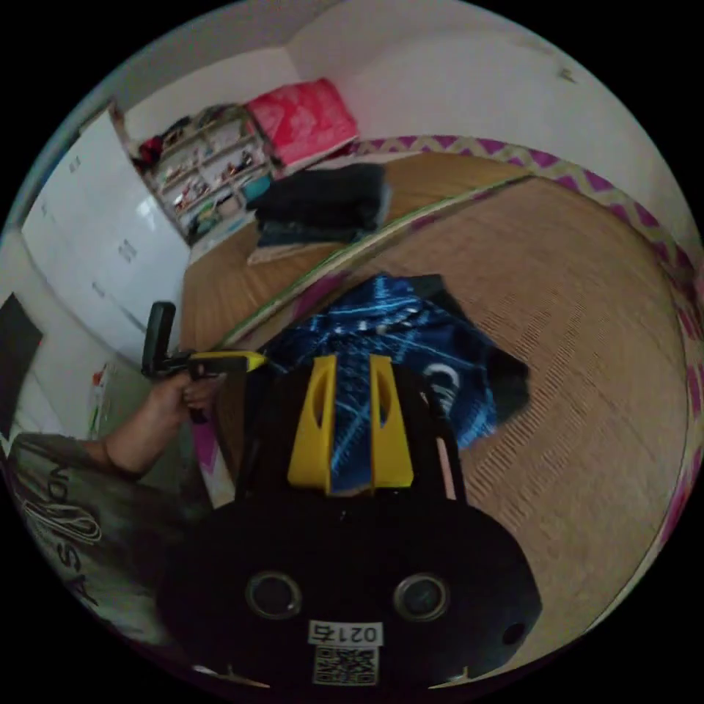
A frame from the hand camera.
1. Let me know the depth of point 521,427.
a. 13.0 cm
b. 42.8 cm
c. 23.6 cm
c
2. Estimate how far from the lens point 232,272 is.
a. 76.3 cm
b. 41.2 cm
a
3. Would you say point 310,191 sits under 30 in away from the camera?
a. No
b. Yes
b
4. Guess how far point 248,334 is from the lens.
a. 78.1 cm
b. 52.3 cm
b
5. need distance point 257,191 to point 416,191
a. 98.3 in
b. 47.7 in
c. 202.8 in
a
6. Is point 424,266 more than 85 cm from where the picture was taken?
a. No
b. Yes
a
